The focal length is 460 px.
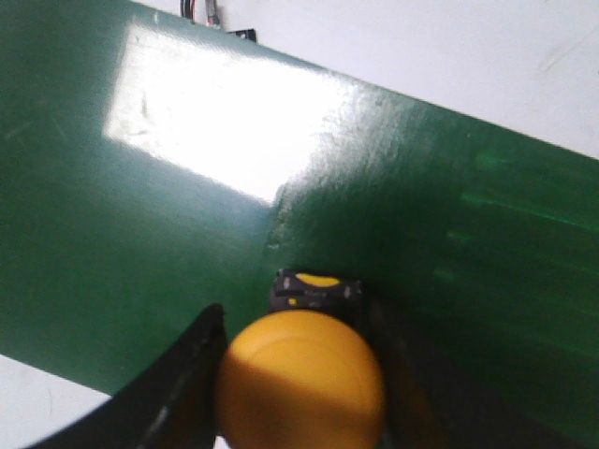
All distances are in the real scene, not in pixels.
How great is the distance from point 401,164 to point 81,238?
0.127m

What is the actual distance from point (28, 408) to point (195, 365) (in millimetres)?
234

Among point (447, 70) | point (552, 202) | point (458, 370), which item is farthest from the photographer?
point (447, 70)

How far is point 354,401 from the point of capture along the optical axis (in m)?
0.093

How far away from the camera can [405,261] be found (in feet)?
0.573

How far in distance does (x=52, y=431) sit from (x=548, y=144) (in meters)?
0.288

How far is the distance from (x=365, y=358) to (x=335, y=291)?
0.026 m

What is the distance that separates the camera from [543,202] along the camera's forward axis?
0.171 m

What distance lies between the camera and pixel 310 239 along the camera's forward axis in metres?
0.177

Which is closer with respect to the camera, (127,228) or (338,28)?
(127,228)

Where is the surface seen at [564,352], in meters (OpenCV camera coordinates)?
(0.099, 0.051, 0.172)

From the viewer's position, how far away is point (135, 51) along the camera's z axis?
0.585 feet

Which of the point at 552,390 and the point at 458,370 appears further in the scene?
the point at 552,390

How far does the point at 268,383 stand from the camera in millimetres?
93

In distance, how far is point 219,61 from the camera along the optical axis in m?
0.176

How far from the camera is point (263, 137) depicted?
176 millimetres

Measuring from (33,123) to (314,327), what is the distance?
14.8cm

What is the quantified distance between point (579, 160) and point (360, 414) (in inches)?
5.21

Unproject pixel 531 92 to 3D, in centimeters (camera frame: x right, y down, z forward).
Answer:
(12.1, -6.2, 23.9)

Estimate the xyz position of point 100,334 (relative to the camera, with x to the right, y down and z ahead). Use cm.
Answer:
(-7.7, 4.8, 18.3)

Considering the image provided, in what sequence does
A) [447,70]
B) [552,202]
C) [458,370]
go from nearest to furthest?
[458,370]
[552,202]
[447,70]

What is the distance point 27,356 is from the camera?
0.608 ft

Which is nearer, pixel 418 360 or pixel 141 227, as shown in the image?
pixel 418 360
